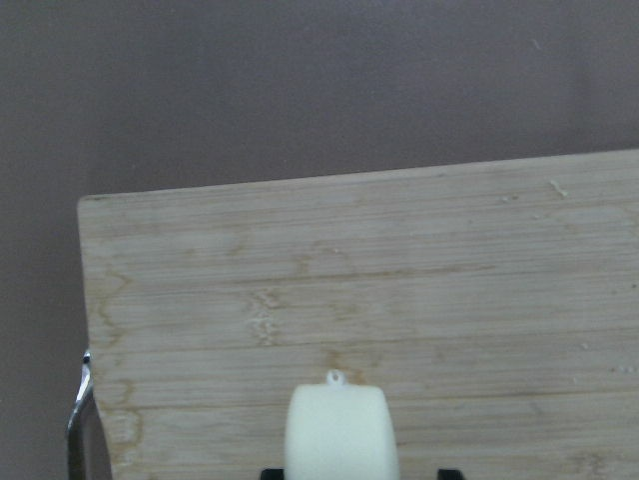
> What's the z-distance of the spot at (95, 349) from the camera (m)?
0.18 m
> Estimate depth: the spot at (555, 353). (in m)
0.17 m
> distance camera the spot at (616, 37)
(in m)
0.18 m
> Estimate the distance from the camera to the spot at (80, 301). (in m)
0.20 m
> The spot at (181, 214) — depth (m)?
0.18 m
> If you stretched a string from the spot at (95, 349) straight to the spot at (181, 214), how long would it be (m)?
0.06 m
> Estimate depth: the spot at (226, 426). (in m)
0.18 m
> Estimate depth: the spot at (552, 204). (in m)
0.17 m
